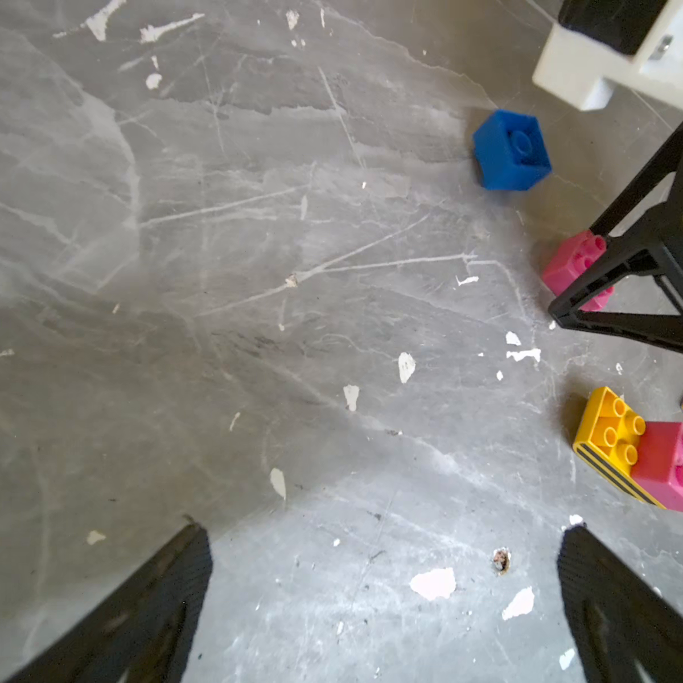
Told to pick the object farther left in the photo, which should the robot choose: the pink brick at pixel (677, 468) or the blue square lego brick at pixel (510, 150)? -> the blue square lego brick
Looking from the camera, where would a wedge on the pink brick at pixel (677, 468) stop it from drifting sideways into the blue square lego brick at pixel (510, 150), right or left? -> left
